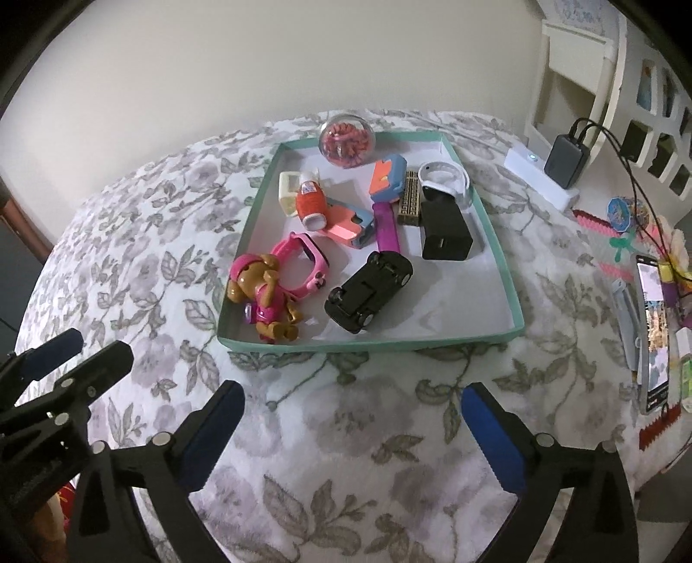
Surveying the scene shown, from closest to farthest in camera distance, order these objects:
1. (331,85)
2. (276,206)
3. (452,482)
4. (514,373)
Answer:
(452,482), (514,373), (276,206), (331,85)

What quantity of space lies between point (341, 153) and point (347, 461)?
0.320 m

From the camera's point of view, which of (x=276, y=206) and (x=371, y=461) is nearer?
(x=371, y=461)

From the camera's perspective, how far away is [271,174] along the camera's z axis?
0.966ft

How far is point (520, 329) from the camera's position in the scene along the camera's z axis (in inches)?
6.45

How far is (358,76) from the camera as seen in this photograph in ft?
1.236

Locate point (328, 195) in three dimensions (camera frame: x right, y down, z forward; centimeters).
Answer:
(-2.5, -12.6, 28.8)

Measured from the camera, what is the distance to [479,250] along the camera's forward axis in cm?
23.2

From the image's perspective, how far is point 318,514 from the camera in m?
0.144

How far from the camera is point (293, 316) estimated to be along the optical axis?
0.638 ft

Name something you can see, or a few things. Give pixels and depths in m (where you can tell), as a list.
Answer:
- glue bottle (309, 199): 0.226 m
- car (369, 290): 0.192 m
- purple strip (386, 228): 0.241 m
- phone (653, 329)

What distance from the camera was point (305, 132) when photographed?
38.9 centimetres

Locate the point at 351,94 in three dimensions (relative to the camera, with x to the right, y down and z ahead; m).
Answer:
(0.002, -0.421, 0.408)

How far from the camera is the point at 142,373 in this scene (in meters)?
0.207

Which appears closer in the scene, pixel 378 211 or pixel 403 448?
pixel 403 448

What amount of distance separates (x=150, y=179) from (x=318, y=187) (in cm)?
48.3

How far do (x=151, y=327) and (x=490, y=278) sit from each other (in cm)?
34.9

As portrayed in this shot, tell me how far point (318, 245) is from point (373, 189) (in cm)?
8.3
